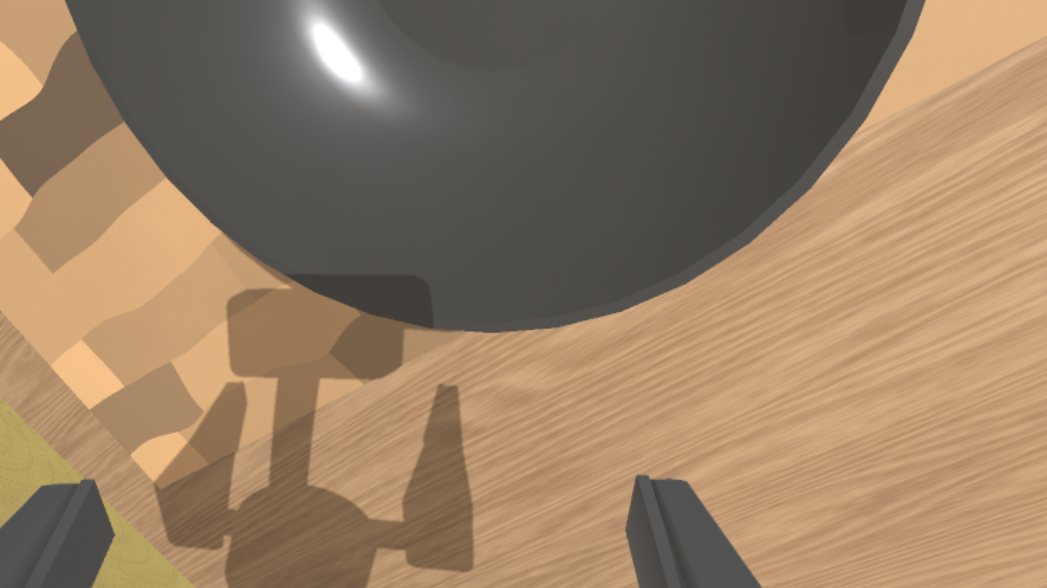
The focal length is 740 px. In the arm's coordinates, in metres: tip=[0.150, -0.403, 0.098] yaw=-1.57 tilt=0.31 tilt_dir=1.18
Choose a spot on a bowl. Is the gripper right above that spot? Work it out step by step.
Bowl: pixel (494, 93)
Spot straight below the gripper: (538, 184)
Offset right in the image ≈ -0.018 m
Offset up in the image ≈ 0.021 m
Image right, in the arm's axes = (cos(yaw), sin(yaw)) = (cos(-1.57), sin(-1.57)) = (0.001, -1.000)
Image up, in the arm's axes = (-sin(yaw), cos(yaw)) = (1.000, 0.001)
Move = offset right × image right + offset up × image up = -0.018 × (0.001, -1.000) + 0.021 × (1.000, 0.001) = (0.021, 0.018) m
New position = tip + move = (0.150, -0.403) + (0.021, 0.018) = (0.171, -0.385) m
Length of the move = √(0.021² + 0.018²) = 0.028 m
Lined up (within 0.02 m)? 0.028 ≥ 0.02, so no
